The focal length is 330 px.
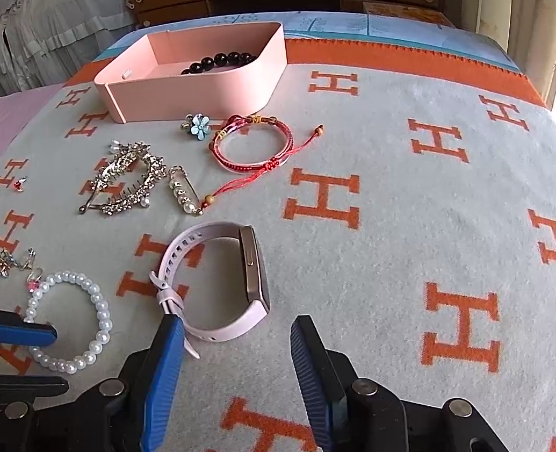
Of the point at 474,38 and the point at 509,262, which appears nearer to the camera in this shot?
the point at 509,262

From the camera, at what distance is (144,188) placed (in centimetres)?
22.8

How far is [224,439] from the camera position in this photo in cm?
12.7

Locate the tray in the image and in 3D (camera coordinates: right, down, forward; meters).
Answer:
(201, 91), at (-0.061, -0.113, 0.253)

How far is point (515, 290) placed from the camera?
0.155m

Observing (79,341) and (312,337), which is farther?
(79,341)

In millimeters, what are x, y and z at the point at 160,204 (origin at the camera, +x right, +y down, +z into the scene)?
(-82, -16, 221)

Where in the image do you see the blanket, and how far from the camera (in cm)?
(410, 252), 17.9 cm

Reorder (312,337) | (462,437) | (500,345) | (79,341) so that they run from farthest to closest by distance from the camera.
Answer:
(79,341) → (500,345) → (312,337) → (462,437)

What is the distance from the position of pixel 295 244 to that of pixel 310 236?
0.033ft

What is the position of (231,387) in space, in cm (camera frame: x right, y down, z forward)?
(-2.1, 7.7, 14.3)

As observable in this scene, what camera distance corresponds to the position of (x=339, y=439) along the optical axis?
0.064 metres

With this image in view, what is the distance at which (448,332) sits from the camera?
147mm

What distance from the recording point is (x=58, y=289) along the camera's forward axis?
0.610ft

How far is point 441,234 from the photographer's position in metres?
0.184

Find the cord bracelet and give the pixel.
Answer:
[249,142]

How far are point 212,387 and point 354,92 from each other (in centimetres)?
26.7

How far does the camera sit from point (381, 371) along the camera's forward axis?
0.141m

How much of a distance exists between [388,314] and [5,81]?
7.532 feet

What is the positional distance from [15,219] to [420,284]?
331 millimetres
